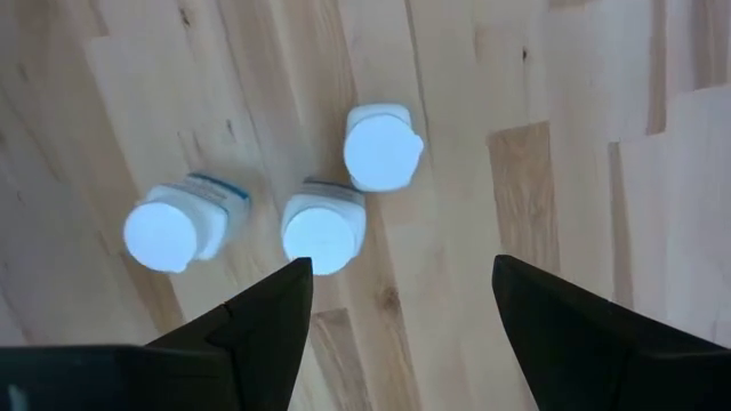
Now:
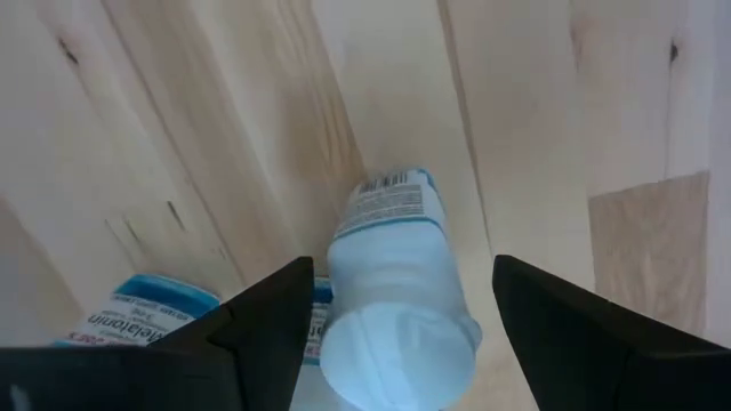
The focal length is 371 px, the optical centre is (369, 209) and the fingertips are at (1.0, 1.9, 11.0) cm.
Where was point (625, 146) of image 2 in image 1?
[505, 103]
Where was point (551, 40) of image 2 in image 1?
[463, 41]
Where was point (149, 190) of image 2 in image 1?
[215, 110]
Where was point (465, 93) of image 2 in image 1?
[419, 62]
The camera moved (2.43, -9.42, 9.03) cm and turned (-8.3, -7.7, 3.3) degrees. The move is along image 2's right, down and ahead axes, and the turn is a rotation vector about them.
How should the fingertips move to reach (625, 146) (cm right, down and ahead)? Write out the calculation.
Match in image 1: (505, 103)
Lens distortion: small
With the camera's turn undone = (505, 103) rotated by (8.3, 7.7, -3.3) degrees = (566, 23)
Disparity in y = 23 - 146 = -123 px
Pixels from centre = 23 - 209 = -186 px
Depth = (focal length × move down - pixels from centre × move ahead) / disparity = (371 × (-9.42) - (-186) × 9.03) / (-123) = (-3494.82 - (-1679.58)) / (-123) = -1815.24 / (-123) = 14.8 cm
Right of the camera ≈ 10.4 cm
Down from the camera ≈ -2.5 cm
From the fingertips = (right, down, depth) - fingertips = (10.4, -2.5, 14.8) - (1.0, 1.9, 11.0) = (9.4, -4.4, 3.8) cm
Would the fingertips close on that exact spot? no
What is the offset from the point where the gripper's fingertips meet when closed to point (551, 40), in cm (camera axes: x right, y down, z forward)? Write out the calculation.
Match in image 1: (463, 41)
Lens distortion: small
With the camera's turn undone = (463, 41) rotated by (8.3, 7.7, -3.3) degrees = (516, -46)
Disparity in y = -46 - 40 = -86 px
Pixels from centre = -46 - 209 = -255 px
Depth = (focal length × move down - pixels from centre × move ahead) / disparity = (371 × (-9.42) - (-255) × 9.03) / (-86) = (-3494.82 - (-2302.65)) / (-86) = -1192.17 / (-86) = 13.9 cm
Right of the camera = (x - centre x) × depth / focal length = (551 - 369) × 13.9 / 371 = 6.8 cm
Down from the camera = (y - centre y) × depth / focal length = (40 - 209) × 13.9 / 371 = -6.3 cm
From the fingertips = (right, down, depth) - fingertips = (6.8, -6.3, 13.9) - (1.0, 1.9, 11.0) = (5.8, -8.2, 2.9) cm
Would the fingertips close on that exact spot? no
